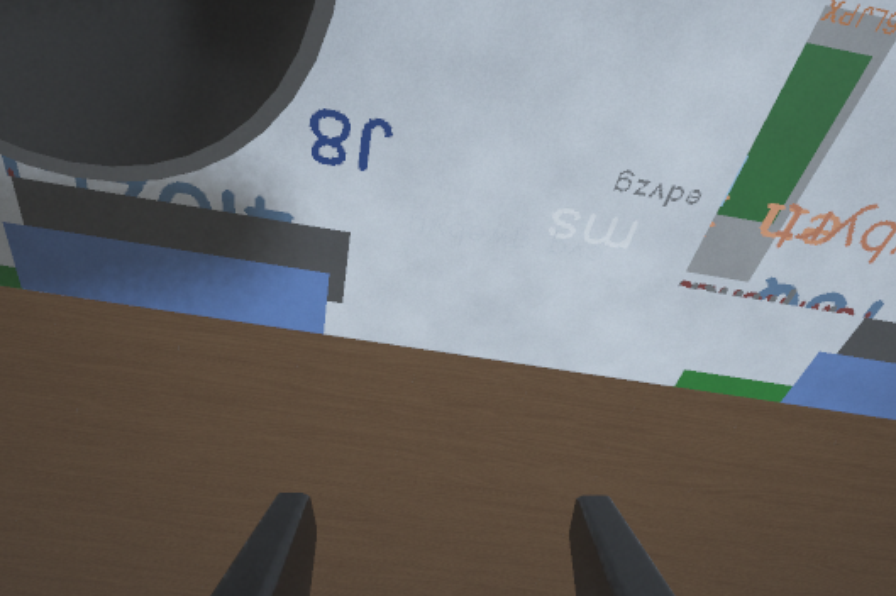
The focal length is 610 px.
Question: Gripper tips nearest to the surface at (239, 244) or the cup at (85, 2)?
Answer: the cup at (85, 2)

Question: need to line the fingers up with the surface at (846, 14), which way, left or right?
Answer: right

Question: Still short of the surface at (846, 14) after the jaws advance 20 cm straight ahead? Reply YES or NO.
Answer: NO

